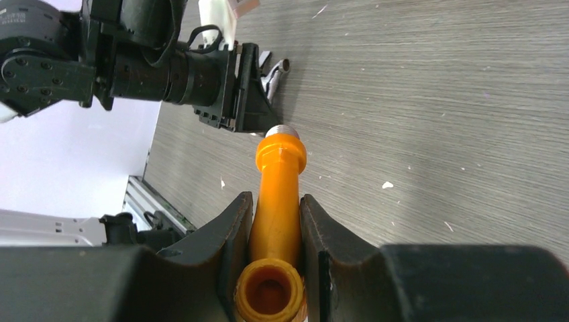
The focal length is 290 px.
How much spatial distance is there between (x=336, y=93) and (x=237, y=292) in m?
0.29

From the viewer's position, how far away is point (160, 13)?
23.3 cm

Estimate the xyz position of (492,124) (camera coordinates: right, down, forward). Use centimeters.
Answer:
(17.2, -3.3, 23.3)

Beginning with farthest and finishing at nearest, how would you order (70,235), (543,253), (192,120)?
1. (192,120)
2. (70,235)
3. (543,253)

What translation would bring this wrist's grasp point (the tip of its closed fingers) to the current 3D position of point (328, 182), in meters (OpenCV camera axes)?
(0.058, 0.003, 0.188)

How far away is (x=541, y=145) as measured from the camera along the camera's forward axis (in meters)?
0.21

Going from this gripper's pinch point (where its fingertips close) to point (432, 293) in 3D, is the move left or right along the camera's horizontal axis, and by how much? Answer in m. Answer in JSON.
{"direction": "right", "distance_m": 0.019}

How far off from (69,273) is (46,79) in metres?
0.26

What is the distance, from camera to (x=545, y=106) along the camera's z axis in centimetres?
21.2

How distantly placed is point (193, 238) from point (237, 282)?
1.9 centimetres

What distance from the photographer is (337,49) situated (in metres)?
0.35

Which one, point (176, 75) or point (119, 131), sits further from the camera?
point (119, 131)

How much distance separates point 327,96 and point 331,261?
30.9cm

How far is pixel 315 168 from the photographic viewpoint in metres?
0.35

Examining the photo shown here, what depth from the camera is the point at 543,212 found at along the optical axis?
20.7cm

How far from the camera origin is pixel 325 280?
0.06 meters

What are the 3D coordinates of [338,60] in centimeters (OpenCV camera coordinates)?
(6.9, -12.5, 34.6)

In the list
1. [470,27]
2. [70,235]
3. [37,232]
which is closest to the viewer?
[470,27]

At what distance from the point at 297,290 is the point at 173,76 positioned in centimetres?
25.3

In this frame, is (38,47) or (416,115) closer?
(38,47)

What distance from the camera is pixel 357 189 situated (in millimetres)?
310

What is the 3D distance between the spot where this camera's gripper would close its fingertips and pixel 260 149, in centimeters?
2.8

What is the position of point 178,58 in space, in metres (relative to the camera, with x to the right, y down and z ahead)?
(-0.100, -0.104, 0.284)

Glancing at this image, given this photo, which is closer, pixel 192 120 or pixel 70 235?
pixel 70 235

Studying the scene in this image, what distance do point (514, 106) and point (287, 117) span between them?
24.4 centimetres

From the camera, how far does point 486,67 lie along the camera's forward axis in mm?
240

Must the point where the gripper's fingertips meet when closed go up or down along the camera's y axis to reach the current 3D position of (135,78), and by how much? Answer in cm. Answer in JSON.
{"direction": "up", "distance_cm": 9.6}
